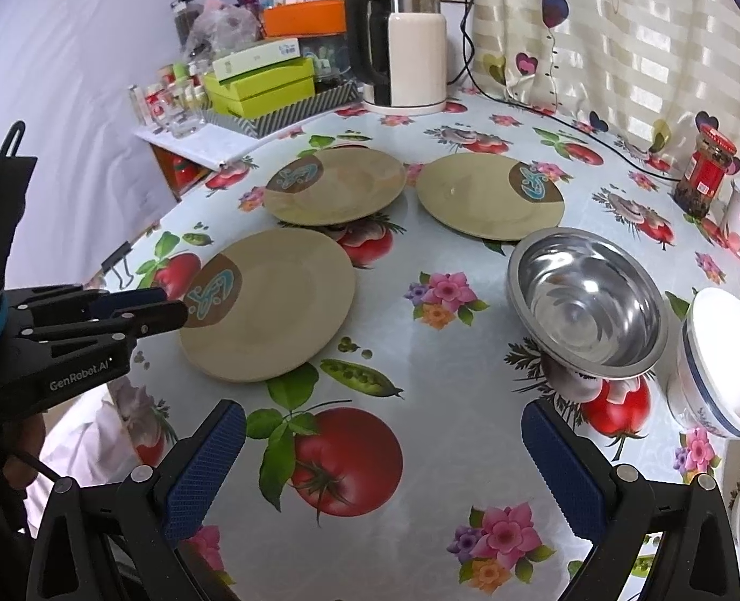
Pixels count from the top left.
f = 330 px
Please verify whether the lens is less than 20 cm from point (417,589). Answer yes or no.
Yes.

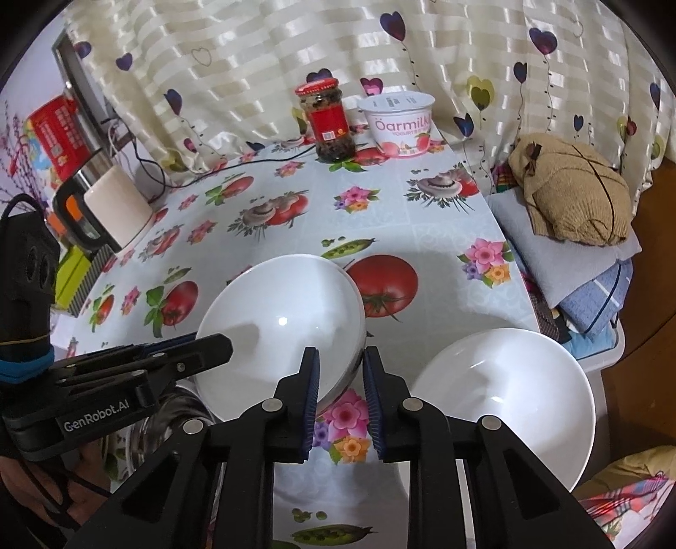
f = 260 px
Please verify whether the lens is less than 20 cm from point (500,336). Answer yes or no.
Yes.

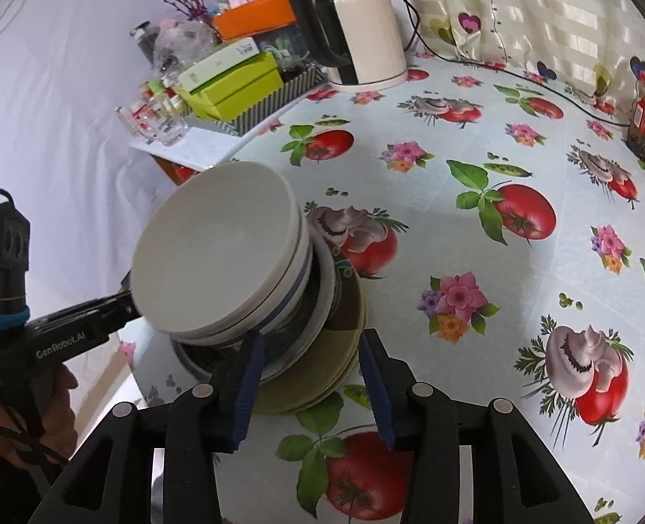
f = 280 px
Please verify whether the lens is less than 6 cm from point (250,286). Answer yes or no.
No.

